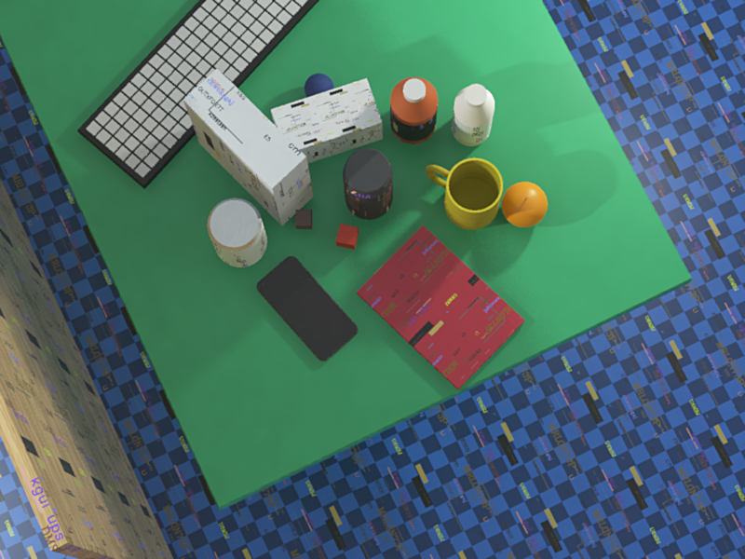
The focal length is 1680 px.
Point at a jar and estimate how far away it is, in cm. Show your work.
Pixel: (368, 184)
Endpoints: (344, 184), (392, 184)
Size in the image = 392 - 344 = 48 px
Real size ≈ 6.7 cm
Depth = focal length * real size / size in the image = 1680 * 6.7 / 48 = 234.5 cm
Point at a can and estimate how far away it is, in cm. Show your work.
Pixel: (237, 232)
Endpoints: (213, 242), (262, 222)
Size in the image = sqrt((262 - 213)^2 + (242 - 222)^2) = 53 px
Real size ≈ 7.2 cm
Depth = focal length * real size / size in the image = 1680 * 7.2 / 53 = 228.2 cm
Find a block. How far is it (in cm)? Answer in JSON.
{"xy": [304, 219], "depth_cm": 236.9}
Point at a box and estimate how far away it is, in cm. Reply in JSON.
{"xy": [250, 146], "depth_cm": 220.8}
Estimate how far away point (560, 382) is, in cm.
299.1
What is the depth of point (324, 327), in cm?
235.0
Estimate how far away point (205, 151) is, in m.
2.416
